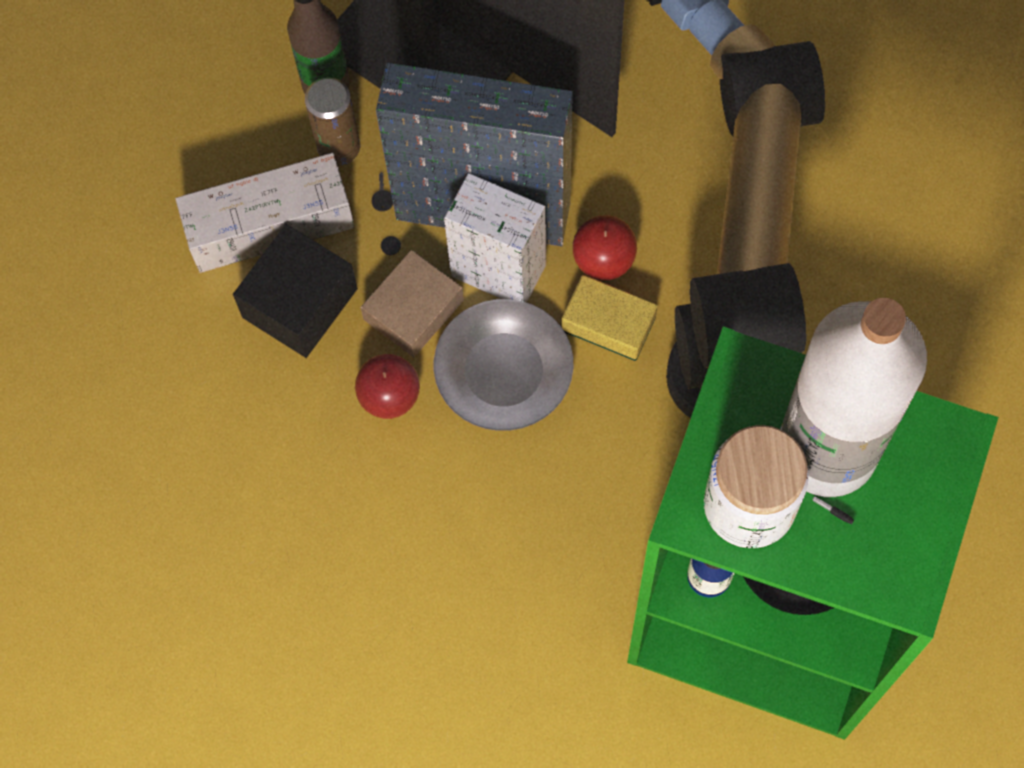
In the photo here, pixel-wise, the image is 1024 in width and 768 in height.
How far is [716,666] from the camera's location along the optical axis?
2.154 meters

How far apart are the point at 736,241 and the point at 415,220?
0.479 meters

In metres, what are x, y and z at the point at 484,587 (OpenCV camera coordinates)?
(-0.031, 0.230, 2.201)

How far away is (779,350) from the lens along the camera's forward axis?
5.657 ft

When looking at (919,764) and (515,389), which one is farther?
(515,389)

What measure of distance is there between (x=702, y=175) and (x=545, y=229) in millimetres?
215

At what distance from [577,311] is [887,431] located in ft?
2.552

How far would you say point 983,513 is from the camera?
2.217 m

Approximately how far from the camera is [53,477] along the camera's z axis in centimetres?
225.5

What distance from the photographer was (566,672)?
2.167 m

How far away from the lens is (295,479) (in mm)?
2248

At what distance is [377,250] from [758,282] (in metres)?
0.562

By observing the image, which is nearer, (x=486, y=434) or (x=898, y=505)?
(x=898, y=505)

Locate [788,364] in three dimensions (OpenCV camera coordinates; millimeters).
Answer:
(244, -17, 1720)

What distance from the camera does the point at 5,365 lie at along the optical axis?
90.65 inches

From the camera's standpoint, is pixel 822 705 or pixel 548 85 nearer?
pixel 822 705

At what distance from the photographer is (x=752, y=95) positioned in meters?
2.155
